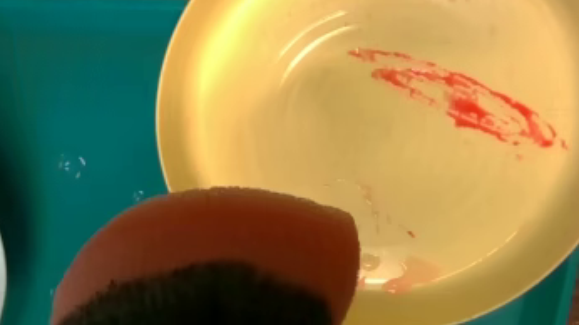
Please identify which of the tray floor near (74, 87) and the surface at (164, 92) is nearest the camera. the surface at (164, 92)
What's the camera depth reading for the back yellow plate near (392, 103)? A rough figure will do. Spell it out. two hundred forty-five millimetres
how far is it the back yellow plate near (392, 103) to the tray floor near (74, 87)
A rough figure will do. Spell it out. one hundred fifty-seven millimetres
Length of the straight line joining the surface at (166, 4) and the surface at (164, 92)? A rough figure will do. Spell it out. forty-six millimetres
